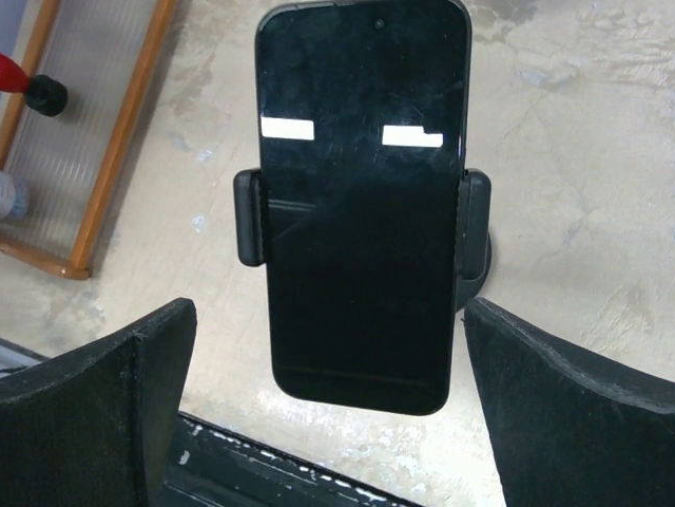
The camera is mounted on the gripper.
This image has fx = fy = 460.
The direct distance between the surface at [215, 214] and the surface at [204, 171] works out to 48 mm.
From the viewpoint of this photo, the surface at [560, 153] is 360 mm away.
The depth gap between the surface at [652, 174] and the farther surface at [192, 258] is 115 mm.
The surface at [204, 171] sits 461 mm from the camera.
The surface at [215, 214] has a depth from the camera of 451 mm.
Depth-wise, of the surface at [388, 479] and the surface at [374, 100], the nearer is the surface at [374, 100].
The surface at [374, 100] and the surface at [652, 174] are 292 mm apart.
